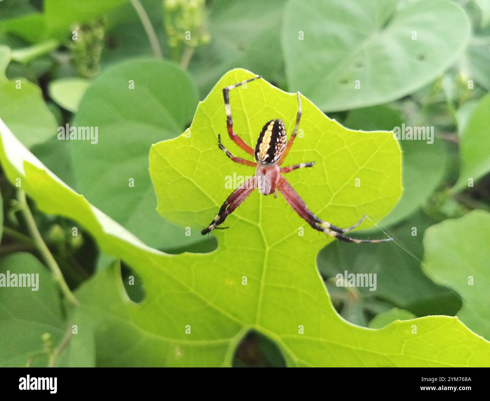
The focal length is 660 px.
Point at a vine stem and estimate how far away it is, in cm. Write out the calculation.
Location: (44, 248)
Endpoints: (18, 193), (75, 305)
Span in pixels = √((75 − 18)² + (305 − 193)²) = 126 px
True span ≈ 3.0 cm
Distance = focal length × true span ÷ span in pixels = 660 × 3.0 ÷ 126 = 15.7 cm
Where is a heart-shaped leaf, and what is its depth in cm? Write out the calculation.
Location: (129, 142)
Endpoints: (127, 229), (138, 60)
Span in pixels = √((138 − 127)² + (229 − 60)²) = 169 px
True span ≈ 4.1 cm
Distance = focal length × true span ÷ span in pixels = 660 × 4.1 ÷ 169 = 16.0 cm
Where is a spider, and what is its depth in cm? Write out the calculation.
Location: (273, 172)
Endpoints: (223, 90), (357, 243)
Span in pixels = √((357 − 223)² + (243 − 90)²) = 203 px
True span ≈ 4.1 cm
Distance = focal length × true span ÷ span in pixels = 660 × 4.1 ÷ 203 = 13.3 cm
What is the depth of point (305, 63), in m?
0.156
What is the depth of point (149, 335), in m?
0.150
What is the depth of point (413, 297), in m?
0.149
